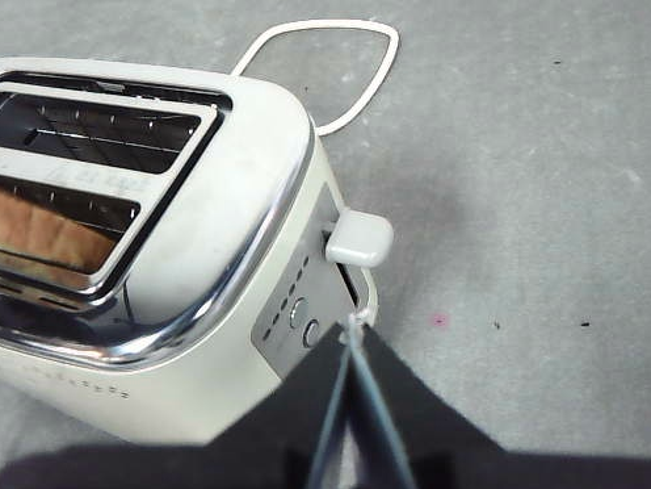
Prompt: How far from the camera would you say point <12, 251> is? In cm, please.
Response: ~25.3cm.

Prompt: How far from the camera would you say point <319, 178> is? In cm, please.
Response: ~26.9cm.

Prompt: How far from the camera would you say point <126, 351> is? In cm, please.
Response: ~22.1cm.

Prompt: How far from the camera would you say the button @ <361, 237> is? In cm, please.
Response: ~28.0cm.

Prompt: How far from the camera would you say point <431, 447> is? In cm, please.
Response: ~8.1cm.

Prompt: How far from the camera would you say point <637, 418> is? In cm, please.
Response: ~32.4cm.

